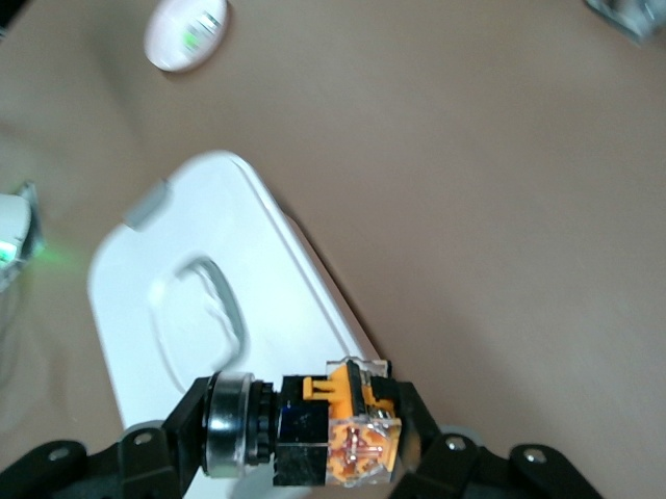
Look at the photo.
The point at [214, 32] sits 69.8 cm from the camera.
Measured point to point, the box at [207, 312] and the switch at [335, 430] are 30.0 cm apart.
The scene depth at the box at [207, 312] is 40.0 cm.
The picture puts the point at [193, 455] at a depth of 12.8 cm.
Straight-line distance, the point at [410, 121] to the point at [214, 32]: 42.6 cm.
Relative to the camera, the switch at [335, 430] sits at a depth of 12.9 cm.
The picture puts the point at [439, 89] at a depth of 48.9 cm.
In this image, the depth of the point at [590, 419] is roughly 35.1 cm.
